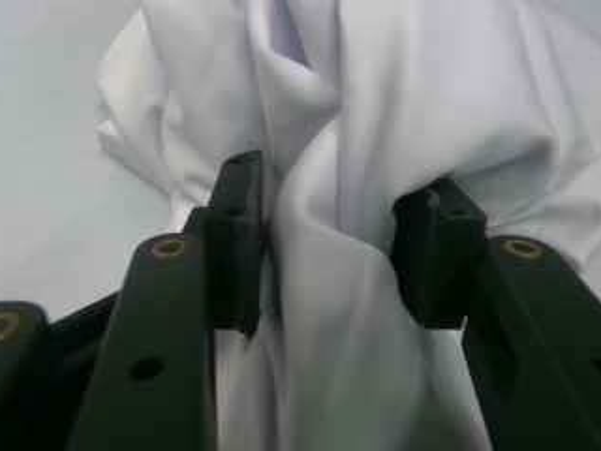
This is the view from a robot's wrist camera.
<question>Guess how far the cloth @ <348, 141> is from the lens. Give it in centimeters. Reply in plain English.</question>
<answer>The depth of the cloth @ <348, 141> is 8.0 cm.</answer>
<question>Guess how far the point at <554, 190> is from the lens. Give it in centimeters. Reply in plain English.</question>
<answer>The depth of the point at <554, 190> is 8.9 cm.</answer>
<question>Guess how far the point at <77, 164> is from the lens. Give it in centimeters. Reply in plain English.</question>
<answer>The depth of the point at <77, 164> is 12.6 cm.</answer>
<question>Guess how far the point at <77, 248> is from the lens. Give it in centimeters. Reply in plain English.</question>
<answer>The depth of the point at <77, 248> is 12.1 cm.</answer>
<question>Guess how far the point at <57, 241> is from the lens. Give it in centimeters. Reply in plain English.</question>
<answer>The depth of the point at <57, 241> is 12.0 cm.</answer>
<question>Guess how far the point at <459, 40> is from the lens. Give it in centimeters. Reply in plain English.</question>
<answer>The depth of the point at <459, 40> is 7.6 cm.</answer>
